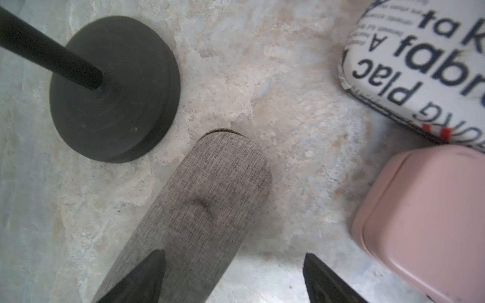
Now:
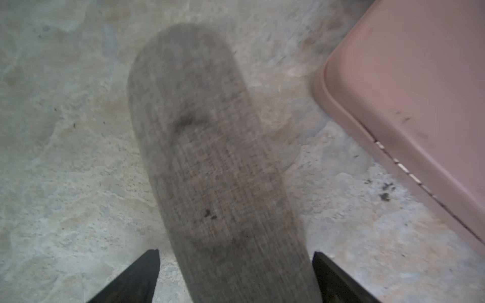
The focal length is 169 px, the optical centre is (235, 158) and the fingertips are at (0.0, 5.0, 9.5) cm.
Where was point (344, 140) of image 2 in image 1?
[392, 276]
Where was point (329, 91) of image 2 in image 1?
[366, 247]
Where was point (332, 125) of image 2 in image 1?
[378, 263]
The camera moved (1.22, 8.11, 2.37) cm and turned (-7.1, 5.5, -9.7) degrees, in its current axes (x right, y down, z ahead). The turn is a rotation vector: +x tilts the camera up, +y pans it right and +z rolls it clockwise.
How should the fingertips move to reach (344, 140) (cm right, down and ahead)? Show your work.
Same point in image 1: (392, 276)
Lens distortion: small
With the camera's turn undone = (392, 276) rotated by (7.1, -5.5, 9.7) degrees = (337, 260)
Shift in y = 260 - 140 = 120 px
Pixels from centre = 260 - 158 = 102 px
Depth = (focal length * move down - pixels from centre * move ahead) / shift = (169 * 8.11 - 102 * 2.37) / 120 = (1370.59 - 241.74) / 120 = 1128.85 / 120 = 9.4 cm
Right of the camera = (x - centre x) * depth / focal length = (344 - 235) * 9.4 / 169 = 6.1 cm
Down from the camera = (y - centre y) * depth / focal length = (140 - 158) * 9.4 / 169 = -1.0 cm
Offset = (right, down, depth) - fingertips = (6.1, -1.0, 9.4) - (0.0, 5.0, 9.5) = (6.1, -6.0, -0.1) cm
Would closing now pinch that exact spot? no
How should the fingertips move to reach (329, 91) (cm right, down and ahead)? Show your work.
Same point in image 1: (366, 247)
Lens distortion: small
With the camera's turn undone = (366, 247) rotated by (7.1, -5.5, 9.7) degrees = (322, 234)
Shift in y = 234 - 91 = 143 px
Pixels from centre = 234 - 158 = 76 px
Depth = (focal length * move down - pixels from centre * move ahead) / shift = (169 * 8.11 - 76 * 2.37) / 143 = (1370.59 - 180.12) / 143 = 1190.47 / 143 = 8.3 cm
Right of the camera: about 4.6 cm
Down from the camera: about -3.1 cm
Offset = (right, down, depth) - fingertips = (4.6, -3.1, 8.3) - (0.0, 5.0, 9.5) = (4.6, -8.1, -1.2) cm
Would closing now pinch that exact spot? no
